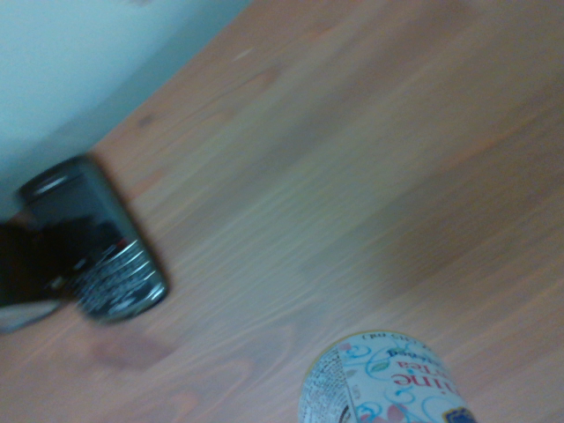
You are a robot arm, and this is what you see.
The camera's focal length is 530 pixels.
Looking at the dark phone at pixel 92,238 and the point at 522,406, the camera sits closer to the point at 522,406.
The distance from the camera to the point at 172,385 is 354 mm.
The range from the camera to the point at 156,240 is 358 mm.
The actual distance between the dark phone at pixel 92,238 and the point at 303,156 is close to 157 mm.
From the look of it, the point at 238,290 is 344 mm from the camera.
In camera coordinates, the point at 303,156 has a depth of 330 mm.
The depth at the point at 178,357 is 354 mm.
